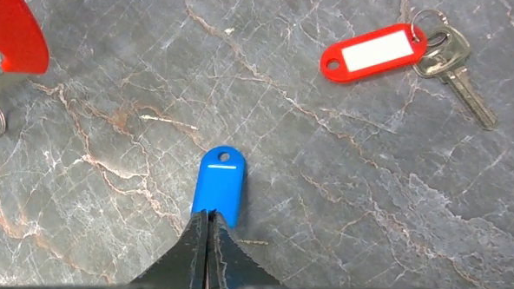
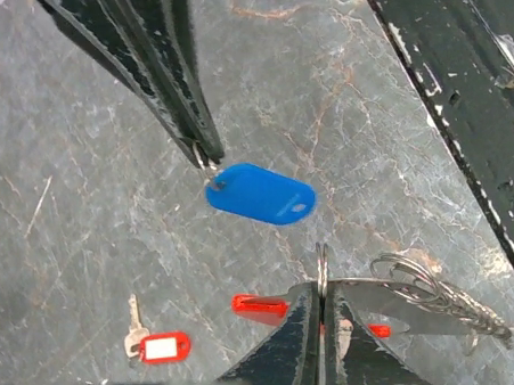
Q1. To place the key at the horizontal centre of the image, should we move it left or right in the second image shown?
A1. right

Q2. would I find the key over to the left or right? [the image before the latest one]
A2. right

